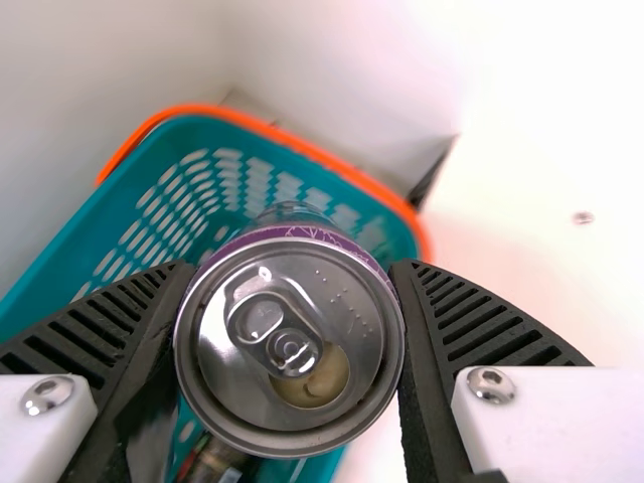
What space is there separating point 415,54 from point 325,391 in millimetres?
374

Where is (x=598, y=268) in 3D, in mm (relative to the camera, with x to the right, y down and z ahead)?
(301, 36, 423)

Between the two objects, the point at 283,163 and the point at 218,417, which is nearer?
the point at 218,417

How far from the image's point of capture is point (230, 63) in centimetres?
52.3

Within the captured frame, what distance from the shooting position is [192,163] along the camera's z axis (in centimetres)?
39.1

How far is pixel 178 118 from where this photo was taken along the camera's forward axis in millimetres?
335

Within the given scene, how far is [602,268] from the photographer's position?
1.390 feet

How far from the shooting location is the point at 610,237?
0.44 meters

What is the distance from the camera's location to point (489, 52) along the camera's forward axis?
1.152 ft

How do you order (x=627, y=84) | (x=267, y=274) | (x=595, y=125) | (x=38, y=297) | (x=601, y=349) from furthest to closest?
(x=601, y=349) > (x=595, y=125) > (x=627, y=84) > (x=38, y=297) > (x=267, y=274)

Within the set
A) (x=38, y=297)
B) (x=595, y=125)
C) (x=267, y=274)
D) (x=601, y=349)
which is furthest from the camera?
(x=601, y=349)

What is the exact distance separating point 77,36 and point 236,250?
338 millimetres

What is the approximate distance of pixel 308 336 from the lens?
9.1 centimetres

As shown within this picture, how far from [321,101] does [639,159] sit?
34.6 centimetres

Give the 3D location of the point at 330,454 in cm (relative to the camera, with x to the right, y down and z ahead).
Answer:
(0.6, 15.2, 27.0)

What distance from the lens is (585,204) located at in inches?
17.44

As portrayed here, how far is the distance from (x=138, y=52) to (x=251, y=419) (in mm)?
409

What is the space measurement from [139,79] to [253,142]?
0.15 m

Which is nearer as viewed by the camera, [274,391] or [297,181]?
[274,391]

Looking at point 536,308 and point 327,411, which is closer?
point 327,411

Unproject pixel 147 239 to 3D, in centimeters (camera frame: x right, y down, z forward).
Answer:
(-17.1, 0.5, 38.4)

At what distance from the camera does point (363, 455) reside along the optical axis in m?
0.33
